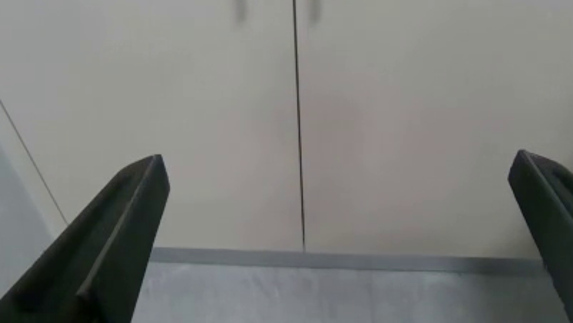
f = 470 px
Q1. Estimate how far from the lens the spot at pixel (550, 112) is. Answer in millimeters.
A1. 590mm

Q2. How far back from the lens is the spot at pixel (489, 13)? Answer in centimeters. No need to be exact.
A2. 52cm

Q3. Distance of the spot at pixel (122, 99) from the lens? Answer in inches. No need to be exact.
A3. 25in

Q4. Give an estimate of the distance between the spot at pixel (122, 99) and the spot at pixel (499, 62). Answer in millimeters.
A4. 490mm

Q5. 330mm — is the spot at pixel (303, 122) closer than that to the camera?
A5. no

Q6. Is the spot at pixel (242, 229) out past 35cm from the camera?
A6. yes

